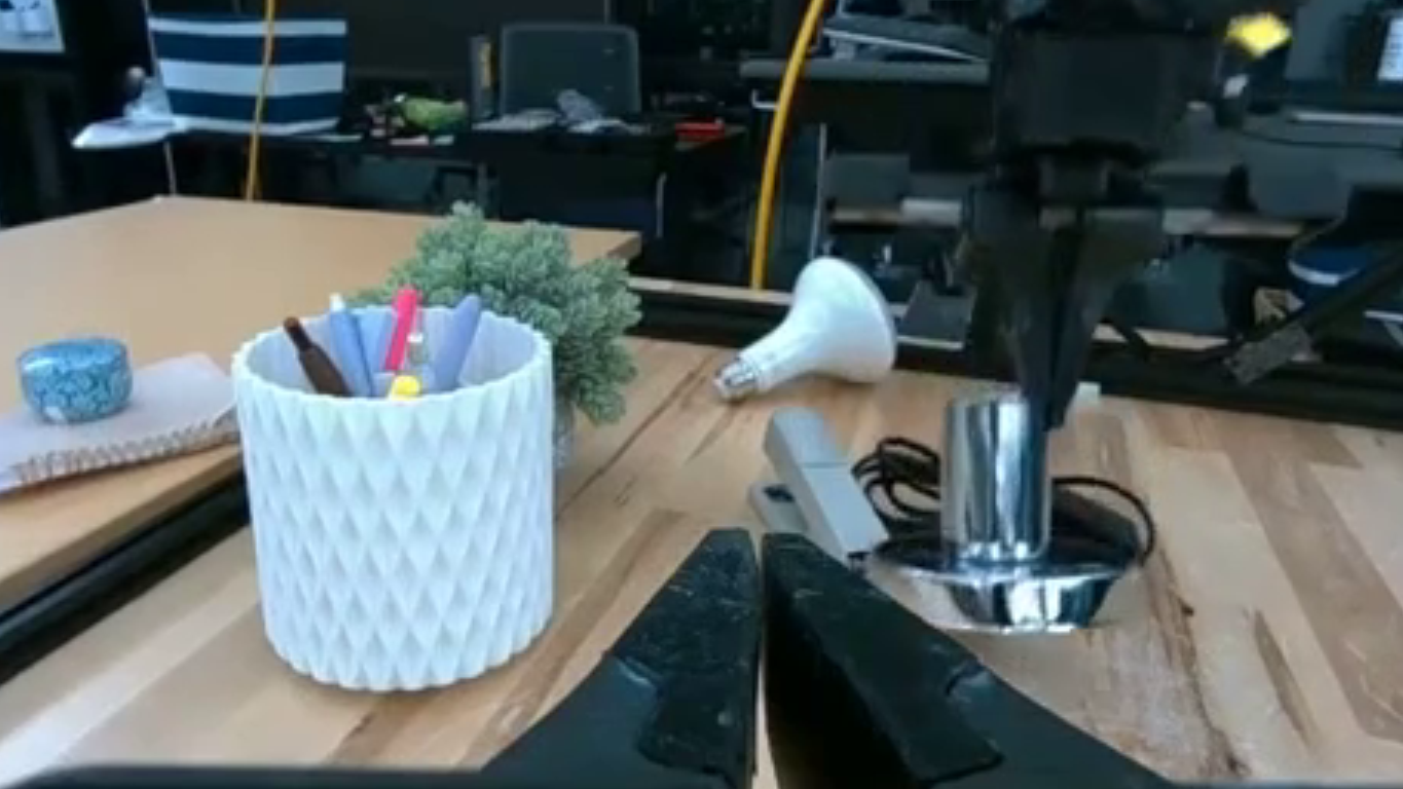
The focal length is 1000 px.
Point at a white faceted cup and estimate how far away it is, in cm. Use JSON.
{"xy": [396, 506], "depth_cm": 34.1}
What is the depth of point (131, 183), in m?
2.80
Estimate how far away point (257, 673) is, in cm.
38.9
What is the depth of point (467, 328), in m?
0.41
